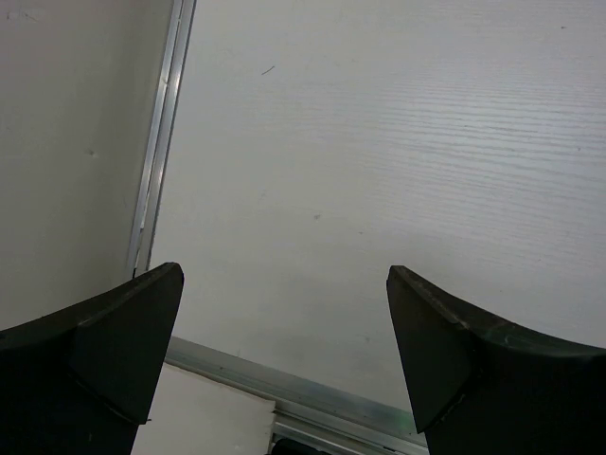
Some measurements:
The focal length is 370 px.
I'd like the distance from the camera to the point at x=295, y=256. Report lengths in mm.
roughly 310 millimetres
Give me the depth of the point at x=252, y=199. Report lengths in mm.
roughly 324 millimetres
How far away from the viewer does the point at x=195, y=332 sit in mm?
roughly 340 millimetres
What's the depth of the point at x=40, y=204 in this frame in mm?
roughly 318 millimetres
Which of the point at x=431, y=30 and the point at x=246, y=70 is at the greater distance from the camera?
the point at x=246, y=70
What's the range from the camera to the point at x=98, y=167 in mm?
roughly 363 millimetres
